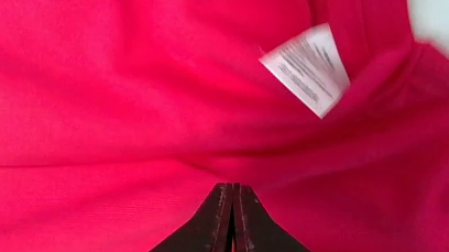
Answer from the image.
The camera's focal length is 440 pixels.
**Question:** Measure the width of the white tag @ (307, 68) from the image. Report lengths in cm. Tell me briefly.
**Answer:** The white tag @ (307, 68) is approximately 2.8 cm in width.

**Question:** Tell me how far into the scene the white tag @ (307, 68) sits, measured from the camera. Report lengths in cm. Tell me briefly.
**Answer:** The z-distance from the camera to the white tag @ (307, 68) is 15.8 cm.

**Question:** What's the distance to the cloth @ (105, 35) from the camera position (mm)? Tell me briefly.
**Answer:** Measured from the camera, the cloth @ (105, 35) is 169 mm away.

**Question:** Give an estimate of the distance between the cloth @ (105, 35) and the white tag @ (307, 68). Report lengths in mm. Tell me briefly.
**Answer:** The Euclidean distance from the cloth @ (105, 35) to the white tag @ (307, 68) measures 79 mm.

